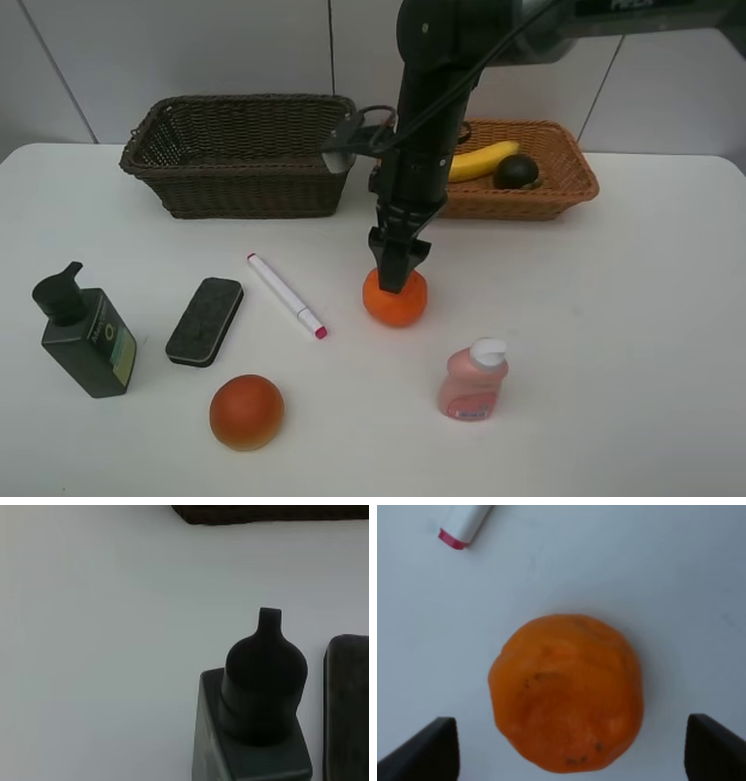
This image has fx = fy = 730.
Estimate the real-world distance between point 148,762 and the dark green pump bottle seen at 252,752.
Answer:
Around 12.8 centimeters
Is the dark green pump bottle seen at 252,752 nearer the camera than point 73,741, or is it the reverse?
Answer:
The dark green pump bottle seen at 252,752
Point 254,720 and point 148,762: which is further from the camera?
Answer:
Point 148,762
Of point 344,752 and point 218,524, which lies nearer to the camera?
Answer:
Point 344,752
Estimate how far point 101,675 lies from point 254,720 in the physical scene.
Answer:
Around 18.2 centimeters
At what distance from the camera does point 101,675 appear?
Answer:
Around 45.5 centimeters
